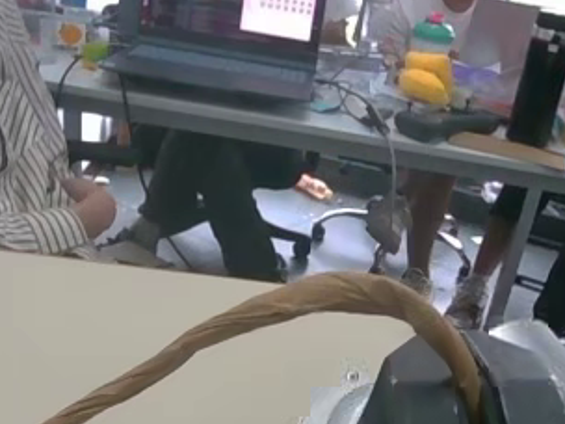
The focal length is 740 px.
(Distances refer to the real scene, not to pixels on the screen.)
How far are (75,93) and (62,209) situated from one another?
19.3cm

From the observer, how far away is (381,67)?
4.998 ft

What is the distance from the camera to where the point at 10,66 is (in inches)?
42.83

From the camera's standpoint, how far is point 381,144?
3.765 ft

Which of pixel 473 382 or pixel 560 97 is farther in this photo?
pixel 560 97

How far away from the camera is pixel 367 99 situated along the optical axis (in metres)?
1.300

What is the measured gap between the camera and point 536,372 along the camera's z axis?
0.077m

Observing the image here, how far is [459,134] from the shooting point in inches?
47.20

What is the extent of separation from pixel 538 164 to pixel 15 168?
2.527ft

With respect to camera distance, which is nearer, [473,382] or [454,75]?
[473,382]

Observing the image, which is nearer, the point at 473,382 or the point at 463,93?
the point at 473,382

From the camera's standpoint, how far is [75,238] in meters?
1.164

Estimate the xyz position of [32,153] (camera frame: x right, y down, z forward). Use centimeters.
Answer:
(-35.8, -8.1, 111.8)

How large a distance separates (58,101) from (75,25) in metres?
0.222

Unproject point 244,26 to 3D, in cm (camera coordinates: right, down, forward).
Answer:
(-6.7, -32.9, 138.3)

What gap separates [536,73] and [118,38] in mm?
745

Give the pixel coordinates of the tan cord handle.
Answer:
(110, 398)

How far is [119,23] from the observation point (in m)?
1.441
